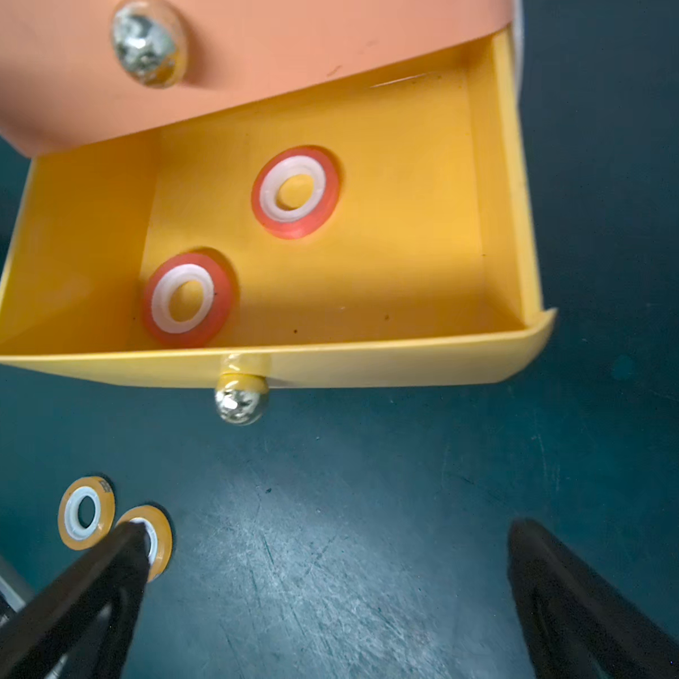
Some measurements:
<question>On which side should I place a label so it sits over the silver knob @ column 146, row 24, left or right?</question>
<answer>left</answer>
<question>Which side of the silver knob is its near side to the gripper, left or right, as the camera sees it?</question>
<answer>right</answer>
